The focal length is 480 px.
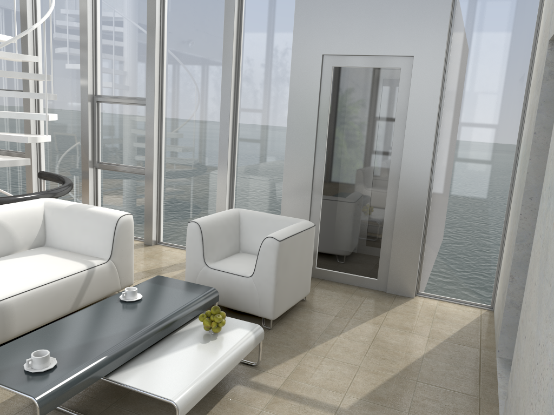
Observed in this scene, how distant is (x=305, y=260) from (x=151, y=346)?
61.6 inches

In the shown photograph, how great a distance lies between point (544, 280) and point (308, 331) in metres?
1.96

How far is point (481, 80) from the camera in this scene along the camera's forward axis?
12.9ft

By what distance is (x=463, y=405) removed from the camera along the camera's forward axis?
272 centimetres

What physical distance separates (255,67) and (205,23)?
0.72m

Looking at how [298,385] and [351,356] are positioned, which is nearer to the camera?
[298,385]

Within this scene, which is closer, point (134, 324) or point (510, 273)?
point (134, 324)

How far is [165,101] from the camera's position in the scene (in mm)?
5178

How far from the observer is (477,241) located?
4.15 m

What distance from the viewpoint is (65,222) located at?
386 centimetres

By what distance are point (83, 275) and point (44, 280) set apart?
306 millimetres

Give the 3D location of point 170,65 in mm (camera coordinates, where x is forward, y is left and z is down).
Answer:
(5080, 1126, -1510)

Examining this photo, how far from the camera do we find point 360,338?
3.47 metres

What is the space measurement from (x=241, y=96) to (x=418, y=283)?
249cm

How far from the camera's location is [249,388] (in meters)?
2.75

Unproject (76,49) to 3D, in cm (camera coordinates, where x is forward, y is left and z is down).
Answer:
(554, 232, -182)

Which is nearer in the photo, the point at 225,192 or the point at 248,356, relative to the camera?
the point at 248,356

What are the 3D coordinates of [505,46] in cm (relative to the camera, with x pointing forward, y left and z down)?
(384, -183, -129)

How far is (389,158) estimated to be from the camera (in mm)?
4254

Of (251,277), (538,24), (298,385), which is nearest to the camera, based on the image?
(298,385)

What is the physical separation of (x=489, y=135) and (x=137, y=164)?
3660 mm

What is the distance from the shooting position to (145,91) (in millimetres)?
5256

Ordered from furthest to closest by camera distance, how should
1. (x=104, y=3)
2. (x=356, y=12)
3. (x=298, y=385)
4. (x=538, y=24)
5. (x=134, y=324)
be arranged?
(x=104, y=3) → (x=356, y=12) → (x=538, y=24) → (x=298, y=385) → (x=134, y=324)
